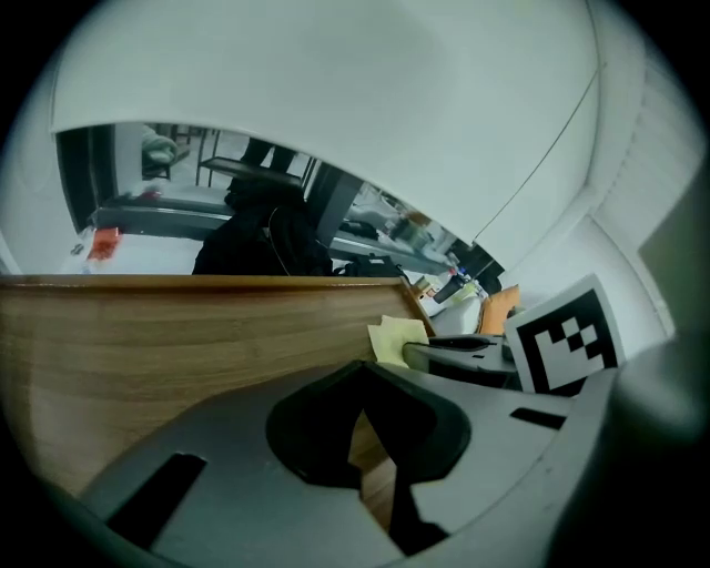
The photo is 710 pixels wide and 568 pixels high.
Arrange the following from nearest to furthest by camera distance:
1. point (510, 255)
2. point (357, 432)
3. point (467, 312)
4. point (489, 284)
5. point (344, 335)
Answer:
point (357, 432) → point (344, 335) → point (467, 312) → point (510, 255) → point (489, 284)

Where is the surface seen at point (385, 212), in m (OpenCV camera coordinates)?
(0.213, -0.512, 1.180)

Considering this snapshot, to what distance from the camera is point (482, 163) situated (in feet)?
1.507

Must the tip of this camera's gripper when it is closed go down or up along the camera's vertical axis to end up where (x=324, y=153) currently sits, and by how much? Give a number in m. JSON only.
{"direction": "up", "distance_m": 0.344}

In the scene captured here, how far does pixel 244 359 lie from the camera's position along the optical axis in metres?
0.106

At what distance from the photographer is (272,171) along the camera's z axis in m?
0.939

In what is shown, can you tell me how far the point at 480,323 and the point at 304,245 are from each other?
1.114 meters

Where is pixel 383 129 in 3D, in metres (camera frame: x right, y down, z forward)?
(0.063, -0.363, 0.315)

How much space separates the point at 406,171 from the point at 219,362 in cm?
55.4

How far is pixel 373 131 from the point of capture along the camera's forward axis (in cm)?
31.4

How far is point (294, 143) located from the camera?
0.285m

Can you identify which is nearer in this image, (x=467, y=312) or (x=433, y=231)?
(x=467, y=312)

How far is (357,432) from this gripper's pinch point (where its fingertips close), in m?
0.074

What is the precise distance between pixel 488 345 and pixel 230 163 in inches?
53.59

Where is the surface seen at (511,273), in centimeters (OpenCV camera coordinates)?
(170.0, -8.5, 144.7)

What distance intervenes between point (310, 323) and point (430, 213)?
24.10 inches

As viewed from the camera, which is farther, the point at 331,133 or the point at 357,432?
the point at 331,133

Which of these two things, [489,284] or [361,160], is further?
[489,284]

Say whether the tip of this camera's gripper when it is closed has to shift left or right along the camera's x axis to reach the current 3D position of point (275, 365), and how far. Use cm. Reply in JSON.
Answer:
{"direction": "left", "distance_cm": 7.2}

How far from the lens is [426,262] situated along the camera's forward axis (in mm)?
1189

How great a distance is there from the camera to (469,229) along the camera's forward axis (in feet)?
2.448

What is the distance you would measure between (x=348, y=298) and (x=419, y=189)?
47.7 centimetres

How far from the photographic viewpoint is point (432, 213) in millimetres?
581

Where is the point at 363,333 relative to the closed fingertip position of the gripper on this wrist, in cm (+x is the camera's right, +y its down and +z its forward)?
(-0.1, 0.4, 6.8)

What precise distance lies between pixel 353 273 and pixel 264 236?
1.203 ft

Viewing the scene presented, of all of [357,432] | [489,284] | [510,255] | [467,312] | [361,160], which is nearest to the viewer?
[357,432]

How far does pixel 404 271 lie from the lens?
1060 millimetres
